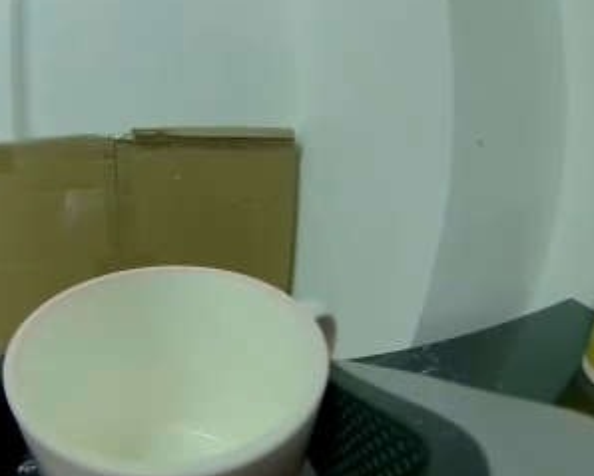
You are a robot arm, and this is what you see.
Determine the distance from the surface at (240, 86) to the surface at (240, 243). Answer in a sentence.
Taking depth into account, the surface at (240, 86) and the surface at (240, 243) are 10.9 in apart.
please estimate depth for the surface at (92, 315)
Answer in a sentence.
The surface at (92, 315) lies at roughly 3.4 in from the camera.
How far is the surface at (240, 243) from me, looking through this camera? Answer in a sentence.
The camera is separated from the surface at (240, 243) by 20.9 in.
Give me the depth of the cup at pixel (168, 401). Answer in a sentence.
Along the camera's viewing axis, the cup at pixel (168, 401) is 4.0 in out.
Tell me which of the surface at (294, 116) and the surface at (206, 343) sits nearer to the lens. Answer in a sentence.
Comparing the surface at (294, 116) with the surface at (206, 343), the nearer to the camera is the surface at (206, 343).
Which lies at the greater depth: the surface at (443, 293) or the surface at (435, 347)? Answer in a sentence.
Measured from the camera, the farther of the surface at (443, 293) and the surface at (435, 347) is the surface at (443, 293).
